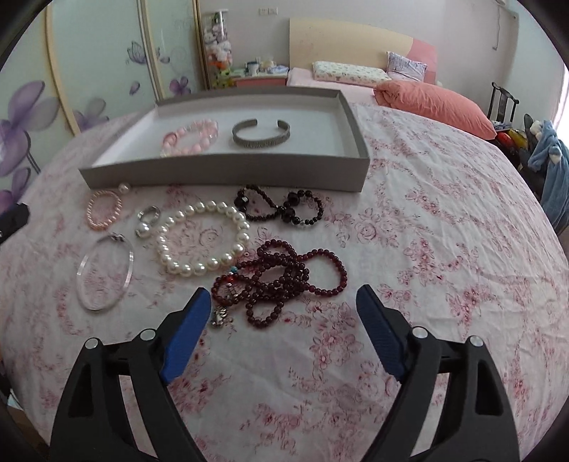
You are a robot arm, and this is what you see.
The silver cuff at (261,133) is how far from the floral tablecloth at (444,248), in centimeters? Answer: 22.9 cm or so.
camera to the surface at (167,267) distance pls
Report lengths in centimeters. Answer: Roughly 13.7 cm from the viewpoint.
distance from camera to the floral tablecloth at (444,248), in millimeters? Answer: I'd estimate 141 mm.
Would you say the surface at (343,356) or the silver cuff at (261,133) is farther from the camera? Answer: The silver cuff at (261,133).
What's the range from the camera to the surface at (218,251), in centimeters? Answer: The camera is 14.6 cm from the surface at (218,251).
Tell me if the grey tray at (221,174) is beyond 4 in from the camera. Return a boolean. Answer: true
